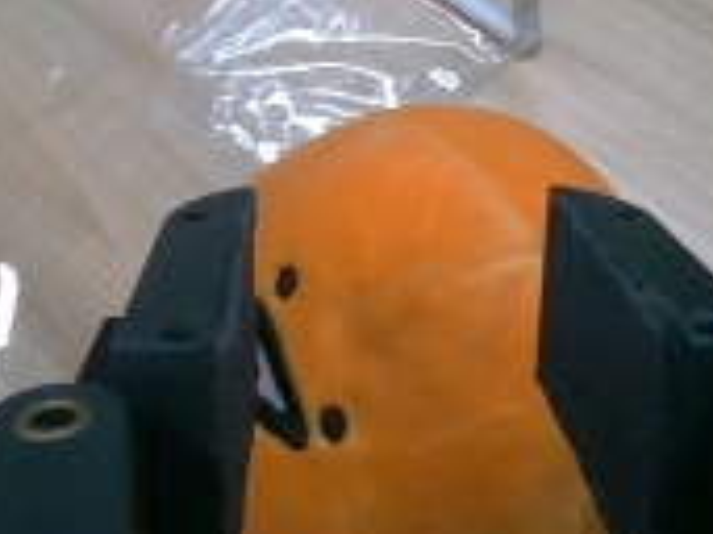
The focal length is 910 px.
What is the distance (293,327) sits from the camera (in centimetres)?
17.2

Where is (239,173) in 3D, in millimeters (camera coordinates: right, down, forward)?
(-41, -33, 313)

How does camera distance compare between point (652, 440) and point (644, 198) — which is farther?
point (644, 198)

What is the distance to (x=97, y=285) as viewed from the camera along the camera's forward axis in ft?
0.959

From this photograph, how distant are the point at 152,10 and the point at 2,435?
30.8 cm

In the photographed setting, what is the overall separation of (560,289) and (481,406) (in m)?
0.054

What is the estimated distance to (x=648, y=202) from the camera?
0.311m

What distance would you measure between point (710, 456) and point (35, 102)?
0.300 m

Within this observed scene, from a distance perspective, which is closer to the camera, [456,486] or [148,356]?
[148,356]

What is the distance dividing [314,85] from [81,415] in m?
0.273

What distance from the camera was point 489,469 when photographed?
0.486 feet

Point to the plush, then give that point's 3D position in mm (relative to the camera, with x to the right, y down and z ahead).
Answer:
(423, 527), at (11, 43, 154)

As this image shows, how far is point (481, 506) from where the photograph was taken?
5.86 inches

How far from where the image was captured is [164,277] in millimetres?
85

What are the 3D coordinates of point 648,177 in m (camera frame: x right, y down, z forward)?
(0.101, -0.032, 0.316)

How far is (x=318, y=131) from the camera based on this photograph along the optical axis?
0.323 metres

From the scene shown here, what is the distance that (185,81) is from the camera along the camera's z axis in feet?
1.087

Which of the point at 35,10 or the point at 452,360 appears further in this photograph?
the point at 35,10
